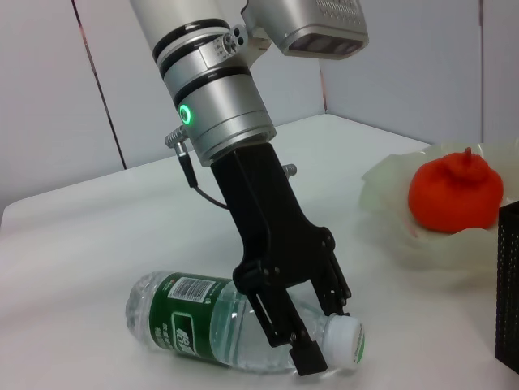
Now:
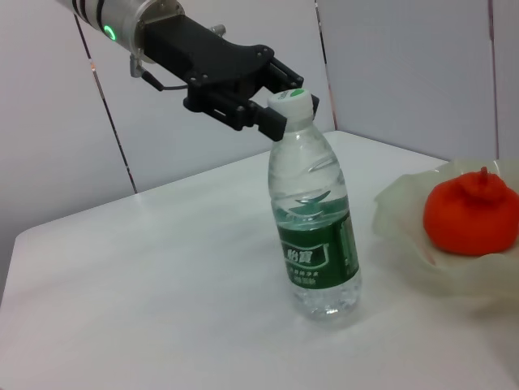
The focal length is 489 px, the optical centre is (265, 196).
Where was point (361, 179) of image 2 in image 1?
[348, 160]
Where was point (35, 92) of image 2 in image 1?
[25, 63]
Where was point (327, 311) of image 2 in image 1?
hidden
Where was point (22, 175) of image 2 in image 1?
[10, 147]
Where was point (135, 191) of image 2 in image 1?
[123, 166]
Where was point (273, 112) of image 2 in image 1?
moved
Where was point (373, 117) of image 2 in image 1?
[362, 100]
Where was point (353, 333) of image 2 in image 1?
hidden
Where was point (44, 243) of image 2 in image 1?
[32, 214]
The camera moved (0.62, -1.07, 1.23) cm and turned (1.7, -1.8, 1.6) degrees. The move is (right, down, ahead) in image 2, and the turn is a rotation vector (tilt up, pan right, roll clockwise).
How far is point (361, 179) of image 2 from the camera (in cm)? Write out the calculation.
Match in image 1: (348, 160)
Lens distortion: small
Without the rotation = (348, 160) rotated by (-1.7, 1.8, -1.6) degrees = (363, 172)
Parallax in y = 172 − 179 = -7 px, too small to triangulate
Depth by eye ≈ 70.9 cm
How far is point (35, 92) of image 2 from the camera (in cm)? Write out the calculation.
Match in image 1: (25, 63)
Lens distortion: small
Without the rotation = (25, 63) rotated by (-1.7, 1.8, -1.6) degrees = (42, 87)
Parallax in x = 42 − 35 = 7 px, too small to triangulate
Depth by eye ≈ 78.0 cm
